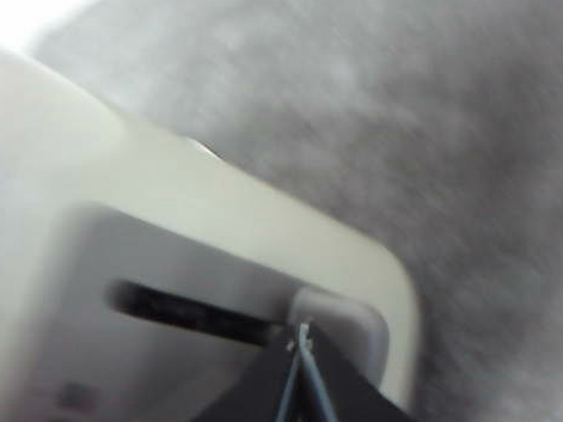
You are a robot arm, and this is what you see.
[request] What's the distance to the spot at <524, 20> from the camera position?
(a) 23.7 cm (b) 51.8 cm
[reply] a
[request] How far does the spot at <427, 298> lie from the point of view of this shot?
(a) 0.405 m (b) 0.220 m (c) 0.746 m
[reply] b
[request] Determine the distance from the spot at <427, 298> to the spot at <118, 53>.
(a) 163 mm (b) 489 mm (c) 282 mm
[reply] b
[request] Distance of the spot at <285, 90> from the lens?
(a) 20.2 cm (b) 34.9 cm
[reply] b
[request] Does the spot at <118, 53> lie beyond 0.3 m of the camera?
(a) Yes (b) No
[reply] a
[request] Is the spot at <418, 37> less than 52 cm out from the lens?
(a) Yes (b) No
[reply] a
